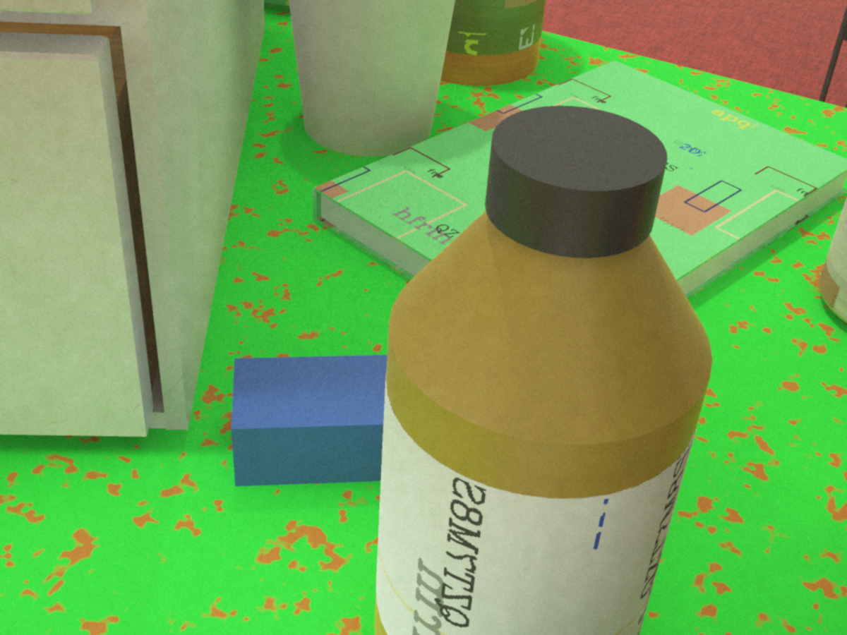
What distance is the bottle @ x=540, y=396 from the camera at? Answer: The camera is 190 mm from the bottle @ x=540, y=396.
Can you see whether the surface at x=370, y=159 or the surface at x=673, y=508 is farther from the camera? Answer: The surface at x=370, y=159 is the more distant one.
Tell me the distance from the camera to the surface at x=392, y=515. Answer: I'd say 228 mm.
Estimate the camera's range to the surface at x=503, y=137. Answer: About 191 mm.
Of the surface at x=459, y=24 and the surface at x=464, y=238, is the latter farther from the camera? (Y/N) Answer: N
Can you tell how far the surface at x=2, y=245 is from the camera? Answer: Depth: 267 mm.
